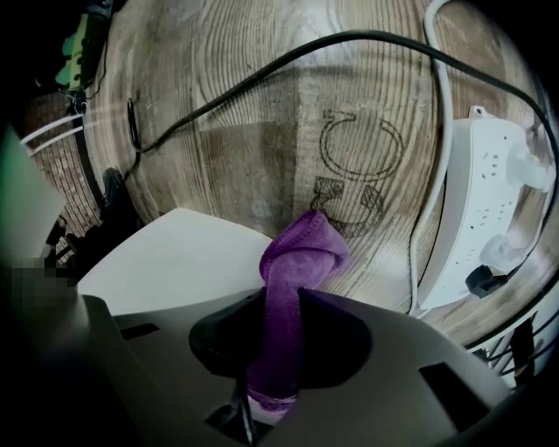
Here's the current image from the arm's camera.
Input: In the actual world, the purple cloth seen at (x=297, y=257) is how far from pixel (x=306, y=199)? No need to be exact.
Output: 5 centimeters
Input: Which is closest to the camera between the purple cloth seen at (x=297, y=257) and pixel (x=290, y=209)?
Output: The purple cloth seen at (x=297, y=257) is closer.
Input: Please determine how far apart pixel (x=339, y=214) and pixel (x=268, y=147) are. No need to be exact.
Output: That's roughly 8 centimeters.
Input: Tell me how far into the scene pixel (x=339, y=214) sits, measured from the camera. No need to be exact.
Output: It's roughly 11 centimeters from the lens.
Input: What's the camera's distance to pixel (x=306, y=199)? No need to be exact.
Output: That's 11 centimeters.
